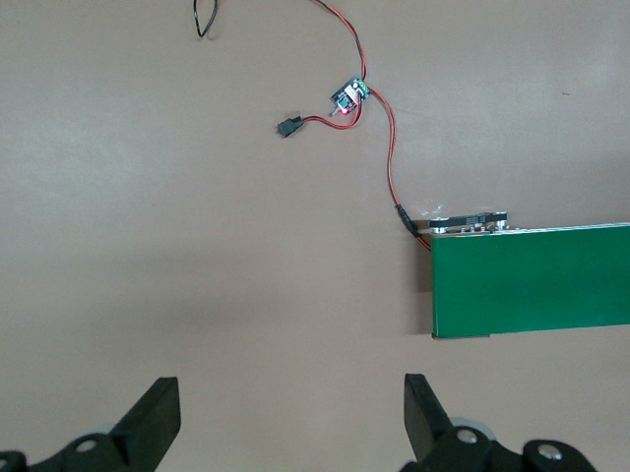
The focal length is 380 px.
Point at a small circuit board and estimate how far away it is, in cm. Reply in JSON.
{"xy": [355, 90], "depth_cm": 55.9}
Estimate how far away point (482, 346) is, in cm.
63.6
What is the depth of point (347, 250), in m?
0.608
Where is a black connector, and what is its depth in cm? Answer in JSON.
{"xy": [289, 125], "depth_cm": 56.4}
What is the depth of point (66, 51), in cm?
55.9
